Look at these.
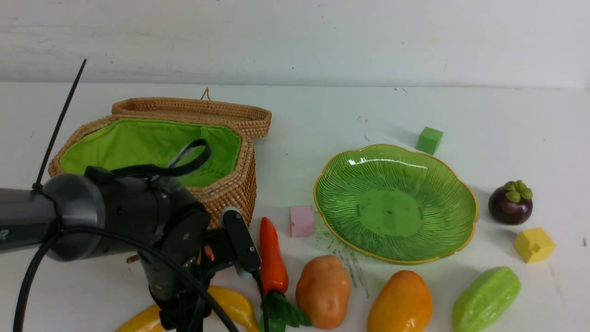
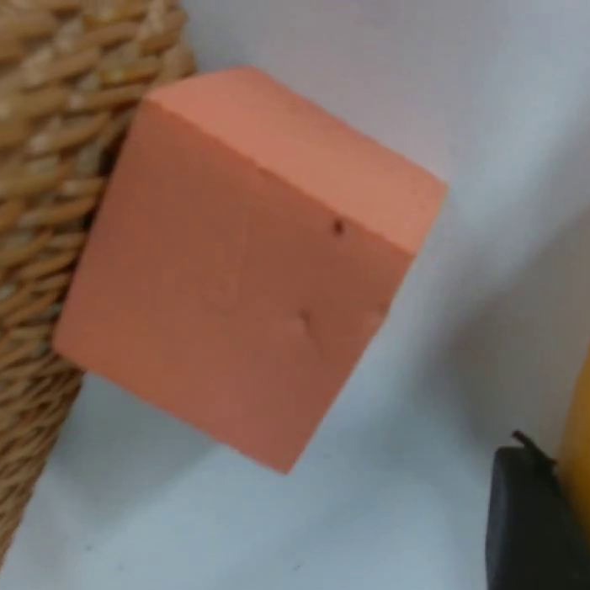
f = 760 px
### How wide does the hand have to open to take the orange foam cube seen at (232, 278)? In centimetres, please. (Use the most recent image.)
About 3.2 centimeters

